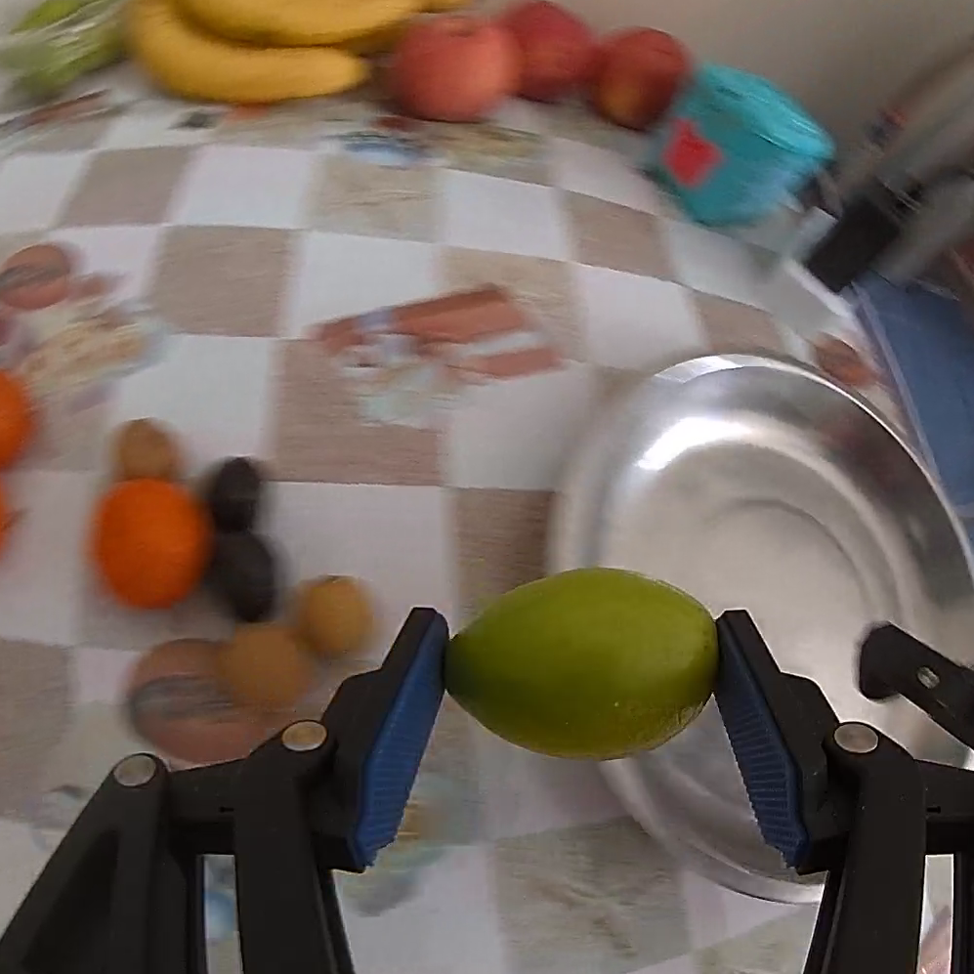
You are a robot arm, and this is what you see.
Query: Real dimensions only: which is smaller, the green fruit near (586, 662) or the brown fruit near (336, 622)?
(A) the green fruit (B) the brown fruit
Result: (B)
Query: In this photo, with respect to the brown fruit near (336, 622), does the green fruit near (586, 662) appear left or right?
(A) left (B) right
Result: (B)
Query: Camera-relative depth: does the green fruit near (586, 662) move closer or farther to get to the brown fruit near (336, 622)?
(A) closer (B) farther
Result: (B)
